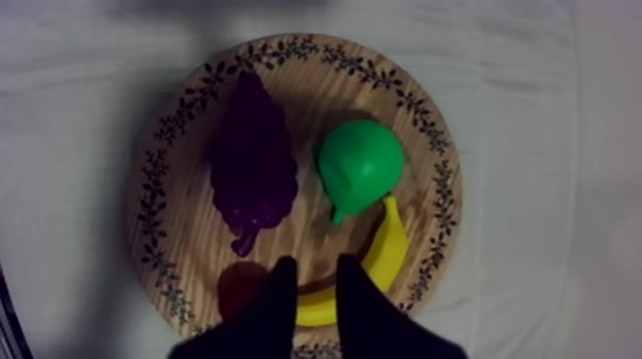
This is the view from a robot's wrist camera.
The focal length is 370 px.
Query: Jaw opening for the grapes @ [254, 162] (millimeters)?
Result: It measures about 59 millimeters.
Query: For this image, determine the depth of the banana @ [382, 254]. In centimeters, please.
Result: Approximately 31.4 centimeters.
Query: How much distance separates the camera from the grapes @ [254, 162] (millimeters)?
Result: Close to 248 millimeters.
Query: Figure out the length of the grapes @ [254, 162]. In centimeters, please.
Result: close to 11.2 centimeters
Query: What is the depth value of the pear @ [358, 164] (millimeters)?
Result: Looks like 262 millimeters.
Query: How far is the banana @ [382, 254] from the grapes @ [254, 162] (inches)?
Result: Best guess: 5.5 inches.
